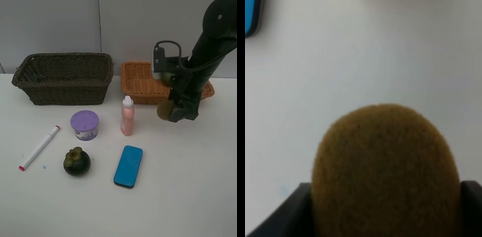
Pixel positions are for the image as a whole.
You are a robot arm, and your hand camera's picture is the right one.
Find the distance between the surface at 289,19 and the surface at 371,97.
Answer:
2.6 inches
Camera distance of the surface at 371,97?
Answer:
8.1 inches
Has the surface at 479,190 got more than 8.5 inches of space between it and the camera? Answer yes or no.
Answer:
No
